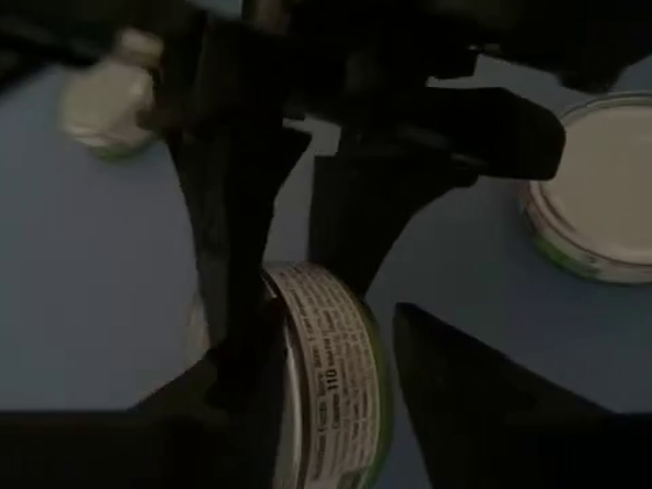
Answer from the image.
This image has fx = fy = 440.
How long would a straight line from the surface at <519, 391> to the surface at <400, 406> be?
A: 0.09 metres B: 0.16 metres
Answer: B
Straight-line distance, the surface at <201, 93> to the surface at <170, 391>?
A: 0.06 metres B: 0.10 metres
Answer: A
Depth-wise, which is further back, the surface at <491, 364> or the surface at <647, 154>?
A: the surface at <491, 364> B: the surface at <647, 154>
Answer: B
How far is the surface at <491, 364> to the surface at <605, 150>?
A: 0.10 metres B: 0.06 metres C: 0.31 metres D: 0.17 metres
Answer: D
